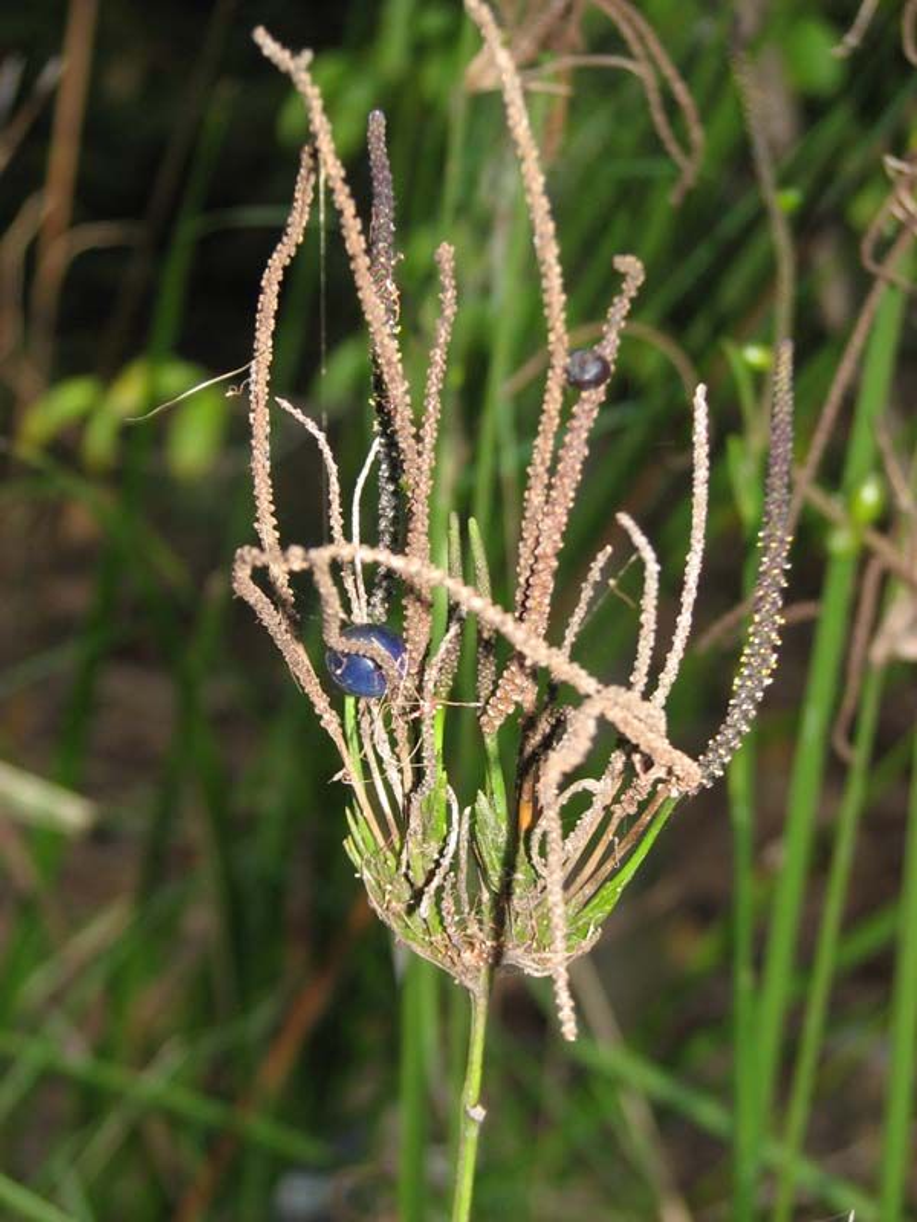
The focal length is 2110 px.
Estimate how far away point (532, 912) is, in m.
0.20
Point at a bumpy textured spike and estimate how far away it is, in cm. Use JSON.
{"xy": [381, 404], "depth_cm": 19.9}
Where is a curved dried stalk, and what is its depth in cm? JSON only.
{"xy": [263, 365], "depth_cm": 18.9}
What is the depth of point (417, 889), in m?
0.20
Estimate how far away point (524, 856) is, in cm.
20.5
